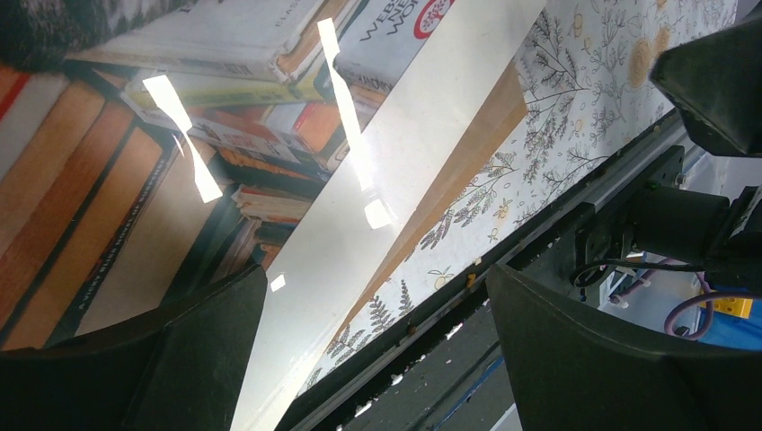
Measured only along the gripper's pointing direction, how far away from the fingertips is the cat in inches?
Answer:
around 0.8 inches
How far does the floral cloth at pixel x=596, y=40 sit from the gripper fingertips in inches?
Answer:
around 9.4 inches
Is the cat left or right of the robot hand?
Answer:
left
